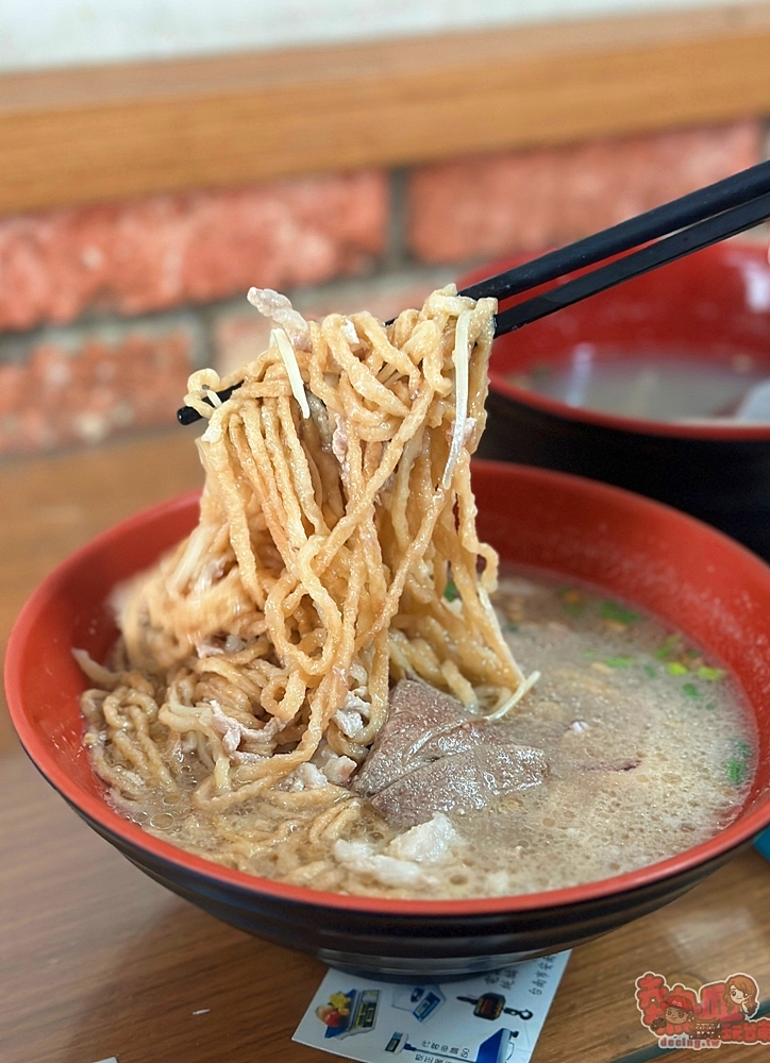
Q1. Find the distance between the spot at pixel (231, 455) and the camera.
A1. approx. 471 millimeters

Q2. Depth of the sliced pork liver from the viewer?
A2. approx. 457 millimeters

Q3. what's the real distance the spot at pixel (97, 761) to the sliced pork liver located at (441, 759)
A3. approx. 91 millimeters

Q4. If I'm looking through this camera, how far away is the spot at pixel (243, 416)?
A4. approx. 466 millimeters

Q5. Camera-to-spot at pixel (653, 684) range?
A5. approx. 510 millimeters

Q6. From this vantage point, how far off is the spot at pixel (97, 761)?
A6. approx. 462 millimeters

